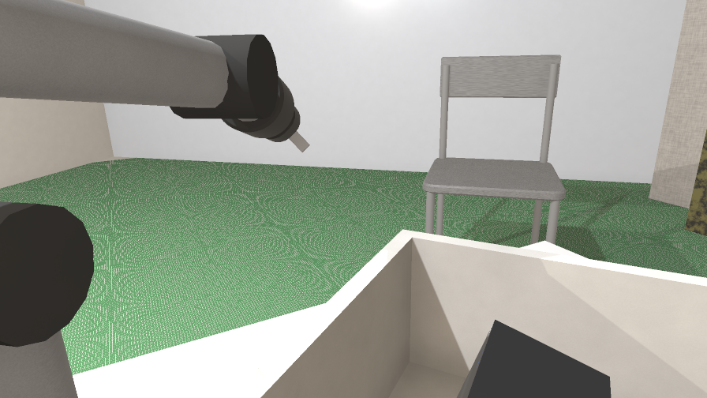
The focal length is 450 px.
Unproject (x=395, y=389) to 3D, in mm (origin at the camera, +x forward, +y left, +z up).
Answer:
(358, -34, -152)

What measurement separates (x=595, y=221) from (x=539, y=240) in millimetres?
451

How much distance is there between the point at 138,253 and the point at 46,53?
6.948ft

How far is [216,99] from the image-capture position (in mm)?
319

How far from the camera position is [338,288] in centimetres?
174.4

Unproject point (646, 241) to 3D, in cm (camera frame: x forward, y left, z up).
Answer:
(210.8, -138.1, -19.9)

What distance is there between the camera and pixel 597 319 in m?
0.307

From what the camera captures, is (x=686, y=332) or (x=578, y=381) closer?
(x=578, y=381)

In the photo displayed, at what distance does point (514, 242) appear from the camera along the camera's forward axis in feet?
6.965

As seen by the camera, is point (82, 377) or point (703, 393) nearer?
point (703, 393)

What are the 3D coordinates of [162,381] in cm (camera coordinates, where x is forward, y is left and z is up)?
(37.7, 16.0, -15.4)

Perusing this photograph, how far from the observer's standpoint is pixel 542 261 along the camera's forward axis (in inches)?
12.33

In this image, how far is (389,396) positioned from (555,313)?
0.461 ft

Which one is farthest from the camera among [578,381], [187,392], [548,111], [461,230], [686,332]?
[461,230]

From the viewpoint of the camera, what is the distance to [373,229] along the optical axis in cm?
232.3

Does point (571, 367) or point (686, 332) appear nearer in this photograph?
point (571, 367)

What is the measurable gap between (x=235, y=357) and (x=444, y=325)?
0.190m

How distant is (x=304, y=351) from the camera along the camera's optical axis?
22.1 cm

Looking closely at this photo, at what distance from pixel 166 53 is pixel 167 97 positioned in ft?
0.091

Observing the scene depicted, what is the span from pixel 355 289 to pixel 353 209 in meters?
2.346

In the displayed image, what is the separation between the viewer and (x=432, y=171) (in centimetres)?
160.8

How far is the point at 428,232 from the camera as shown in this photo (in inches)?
59.28

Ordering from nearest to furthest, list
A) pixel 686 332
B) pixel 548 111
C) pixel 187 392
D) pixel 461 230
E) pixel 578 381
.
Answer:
pixel 578 381, pixel 686 332, pixel 187 392, pixel 548 111, pixel 461 230
